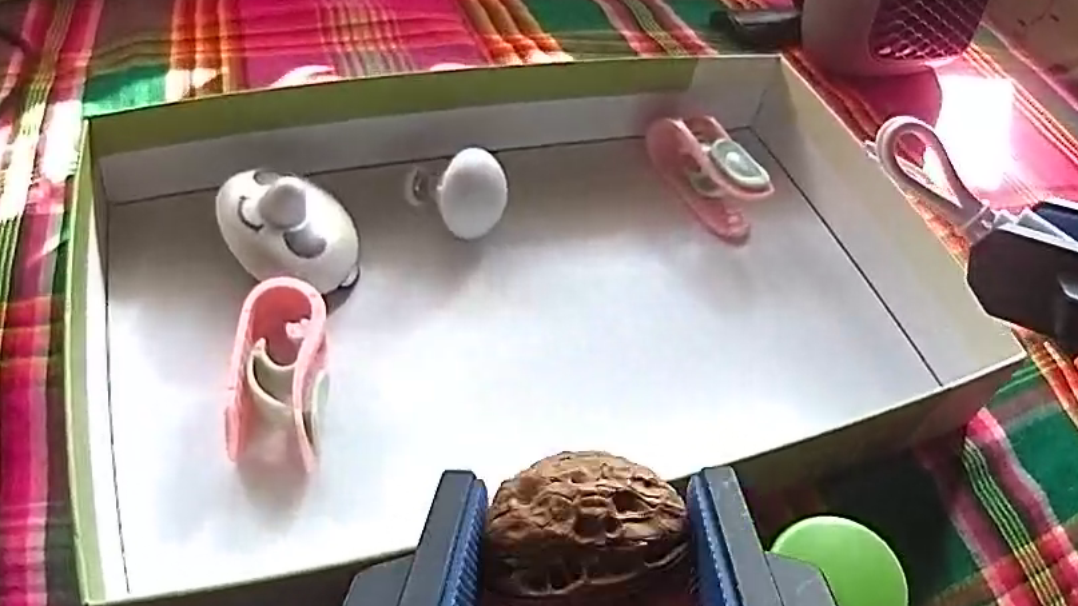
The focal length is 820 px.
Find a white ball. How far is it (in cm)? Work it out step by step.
Position in the image: (472, 191)
Endpoints: (449, 232), (495, 157)
Apparent span = sqrt((495 - 449)^2 + (232 - 157)^2) = 88 px
True span ≈ 2.5 cm
Depth = focal length * true span / apparent span = 820 * 2.5 / 88 = 23.3 cm
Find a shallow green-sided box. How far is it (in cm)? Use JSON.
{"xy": [406, 390], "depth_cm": 20.6}
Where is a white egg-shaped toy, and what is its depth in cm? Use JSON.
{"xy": [287, 227], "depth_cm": 20.8}
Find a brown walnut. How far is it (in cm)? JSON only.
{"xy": [587, 513], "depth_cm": 10.8}
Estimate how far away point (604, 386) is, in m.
0.22
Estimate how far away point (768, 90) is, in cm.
30.2
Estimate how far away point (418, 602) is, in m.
0.09
